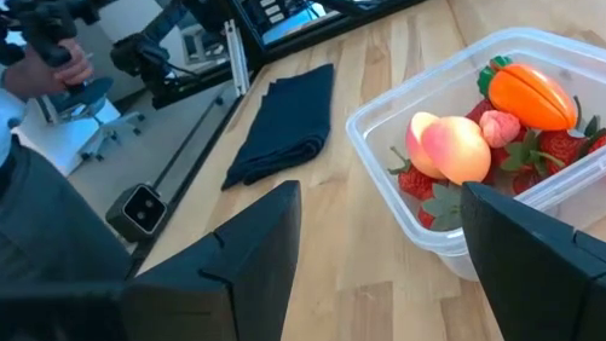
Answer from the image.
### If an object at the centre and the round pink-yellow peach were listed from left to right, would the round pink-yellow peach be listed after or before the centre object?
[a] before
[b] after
[b] after

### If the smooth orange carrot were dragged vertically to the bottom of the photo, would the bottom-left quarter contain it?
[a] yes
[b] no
[b] no

